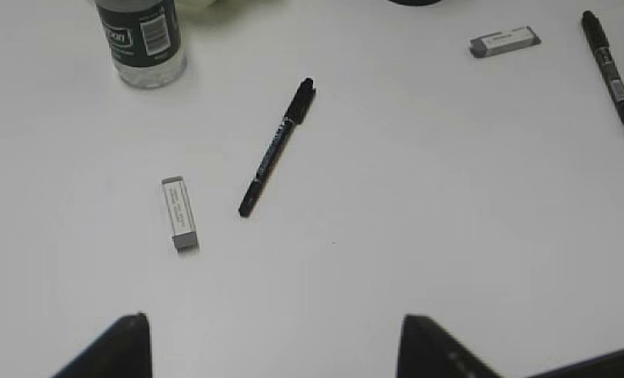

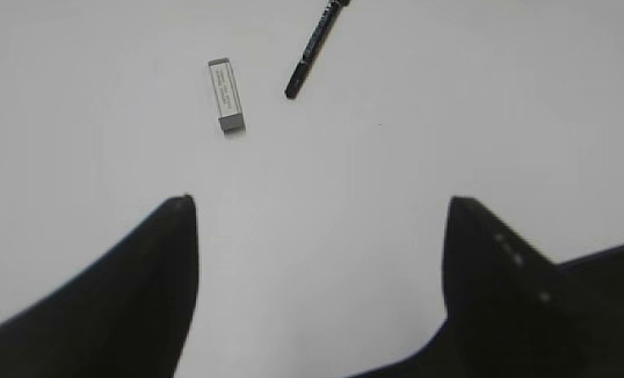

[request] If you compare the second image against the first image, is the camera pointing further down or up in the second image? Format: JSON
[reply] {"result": "down"}
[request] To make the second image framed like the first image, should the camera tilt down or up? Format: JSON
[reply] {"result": "up"}
